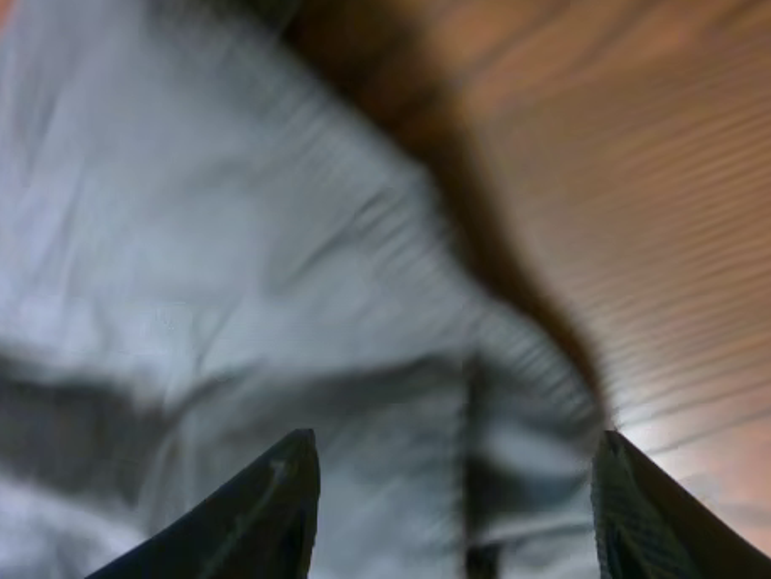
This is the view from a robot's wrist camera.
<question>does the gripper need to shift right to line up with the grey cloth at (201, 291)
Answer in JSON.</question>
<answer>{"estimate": false}</answer>
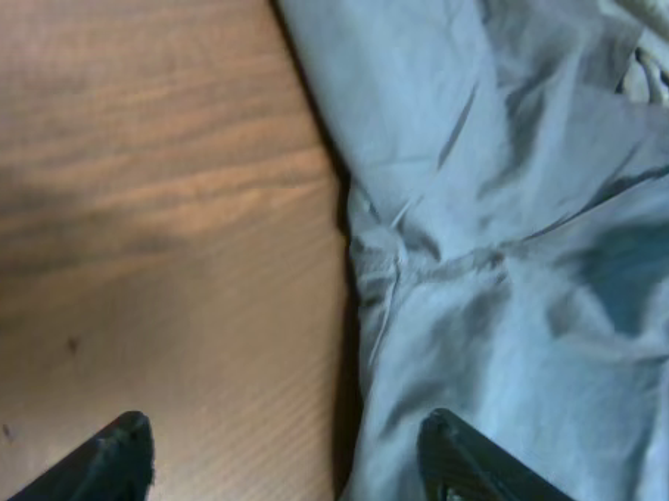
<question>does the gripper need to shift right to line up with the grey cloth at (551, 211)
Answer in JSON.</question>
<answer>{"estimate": true}</answer>
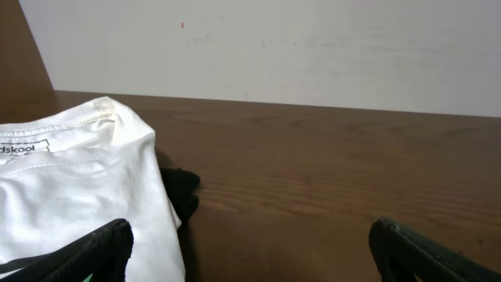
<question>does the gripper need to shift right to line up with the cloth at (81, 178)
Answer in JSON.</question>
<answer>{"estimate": false}</answer>
